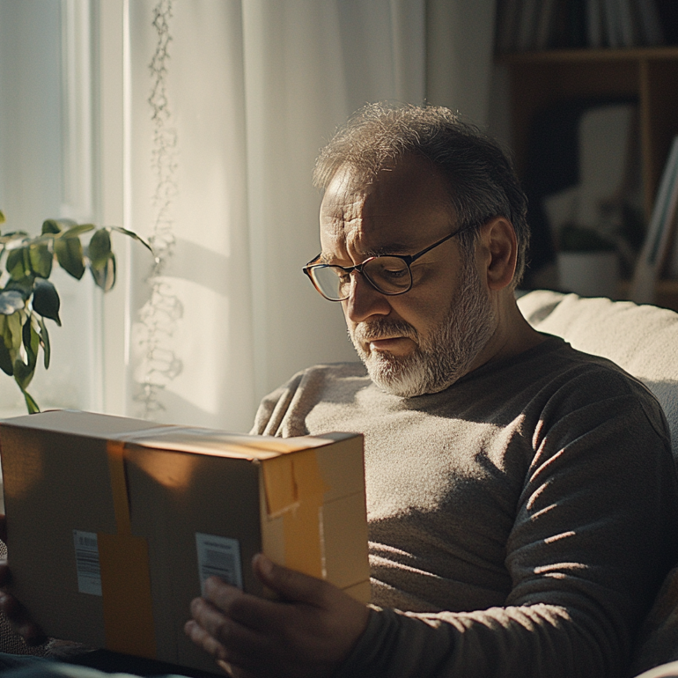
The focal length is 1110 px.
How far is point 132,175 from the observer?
2009mm

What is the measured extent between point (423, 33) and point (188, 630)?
165 centimetres

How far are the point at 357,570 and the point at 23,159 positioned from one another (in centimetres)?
134

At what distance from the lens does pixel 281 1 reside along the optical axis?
2106 millimetres

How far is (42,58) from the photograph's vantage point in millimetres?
2134

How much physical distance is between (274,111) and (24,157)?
0.49 meters

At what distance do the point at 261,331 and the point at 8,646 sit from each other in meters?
0.89

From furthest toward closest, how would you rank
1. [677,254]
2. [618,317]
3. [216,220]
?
1. [677,254]
2. [216,220]
3. [618,317]

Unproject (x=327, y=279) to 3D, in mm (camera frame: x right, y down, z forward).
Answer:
(-16, -86, 1599)

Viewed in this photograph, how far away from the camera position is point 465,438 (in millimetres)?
1340

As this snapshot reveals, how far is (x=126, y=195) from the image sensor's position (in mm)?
2024

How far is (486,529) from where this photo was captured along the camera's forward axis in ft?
4.17

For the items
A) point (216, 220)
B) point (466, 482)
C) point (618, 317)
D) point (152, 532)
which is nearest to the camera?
point (152, 532)

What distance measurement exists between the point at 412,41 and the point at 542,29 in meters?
0.48

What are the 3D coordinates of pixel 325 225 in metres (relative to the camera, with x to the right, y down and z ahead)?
(-0.02, -0.15, 1.45)

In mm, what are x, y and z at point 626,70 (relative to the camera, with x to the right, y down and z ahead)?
(709, -663, 2730)

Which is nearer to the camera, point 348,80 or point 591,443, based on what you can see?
point 591,443

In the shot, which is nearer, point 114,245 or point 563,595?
point 563,595

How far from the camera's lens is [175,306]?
2.04 metres

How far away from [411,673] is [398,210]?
566mm

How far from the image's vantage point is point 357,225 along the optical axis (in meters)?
1.39

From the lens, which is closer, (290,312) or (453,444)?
(453,444)

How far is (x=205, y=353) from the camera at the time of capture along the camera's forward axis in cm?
206
